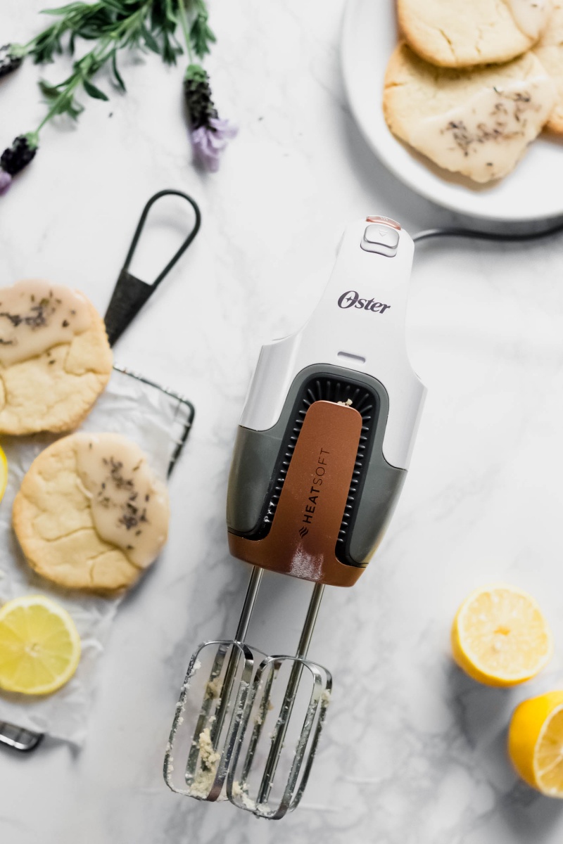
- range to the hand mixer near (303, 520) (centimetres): 59
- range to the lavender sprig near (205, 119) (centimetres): 68
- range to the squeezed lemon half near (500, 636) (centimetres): 66
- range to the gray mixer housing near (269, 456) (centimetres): 59
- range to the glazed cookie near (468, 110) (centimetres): 68
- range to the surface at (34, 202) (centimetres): 69
